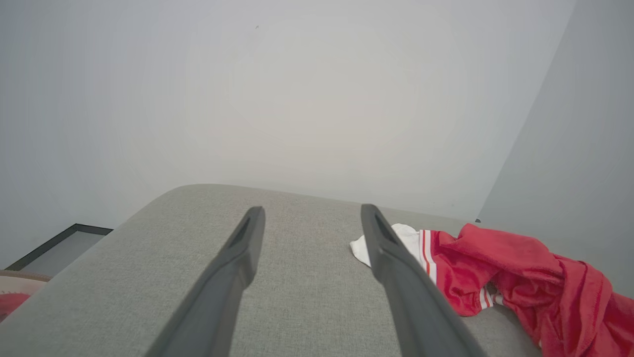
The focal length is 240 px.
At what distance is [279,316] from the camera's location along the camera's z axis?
259mm

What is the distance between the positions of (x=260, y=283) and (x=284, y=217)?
0.471ft

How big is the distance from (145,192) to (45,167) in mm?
296

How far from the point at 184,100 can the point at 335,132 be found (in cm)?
41.2

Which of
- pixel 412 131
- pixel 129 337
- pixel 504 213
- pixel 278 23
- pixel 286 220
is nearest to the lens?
pixel 129 337

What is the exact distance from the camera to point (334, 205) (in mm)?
482

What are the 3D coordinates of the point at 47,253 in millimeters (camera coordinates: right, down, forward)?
(-879, 266, 745)

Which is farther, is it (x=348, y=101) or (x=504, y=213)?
(x=504, y=213)

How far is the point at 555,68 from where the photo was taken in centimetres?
62.0

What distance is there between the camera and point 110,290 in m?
0.266

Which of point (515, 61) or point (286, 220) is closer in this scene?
point (286, 220)

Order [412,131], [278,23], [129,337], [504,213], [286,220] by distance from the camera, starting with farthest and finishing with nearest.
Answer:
[504,213], [412,131], [278,23], [286,220], [129,337]

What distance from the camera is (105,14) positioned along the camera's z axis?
540mm

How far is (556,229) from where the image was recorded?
0.878 m

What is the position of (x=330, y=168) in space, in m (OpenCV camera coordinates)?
(0.042, -0.008, 0.726)

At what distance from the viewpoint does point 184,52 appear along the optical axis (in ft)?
1.902

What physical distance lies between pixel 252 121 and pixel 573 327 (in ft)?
2.233

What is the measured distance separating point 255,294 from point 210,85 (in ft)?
1.761

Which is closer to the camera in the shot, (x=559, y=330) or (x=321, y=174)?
(x=559, y=330)

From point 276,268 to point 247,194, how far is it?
215mm

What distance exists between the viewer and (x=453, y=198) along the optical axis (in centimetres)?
77.7

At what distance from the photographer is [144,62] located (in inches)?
23.28

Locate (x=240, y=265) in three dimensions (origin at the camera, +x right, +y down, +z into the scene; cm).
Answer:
(-2.4, 2.9, 7.7)
